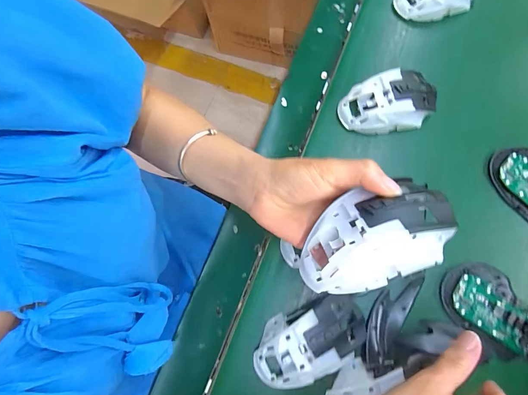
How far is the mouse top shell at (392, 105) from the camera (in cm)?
37.2
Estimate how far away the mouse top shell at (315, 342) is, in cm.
30.9
